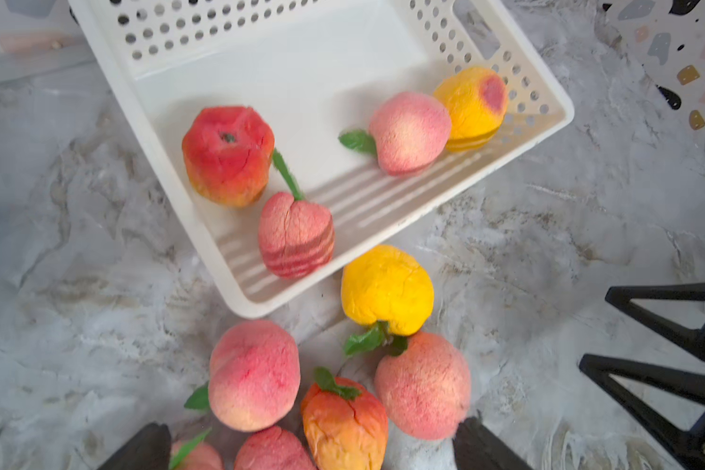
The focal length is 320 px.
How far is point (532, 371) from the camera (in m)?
0.308
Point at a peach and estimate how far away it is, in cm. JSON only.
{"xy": [256, 378], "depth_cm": 19.5}
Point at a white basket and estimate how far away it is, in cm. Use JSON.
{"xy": [293, 39], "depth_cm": 33.8}
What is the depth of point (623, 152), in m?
0.403
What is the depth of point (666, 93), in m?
0.478
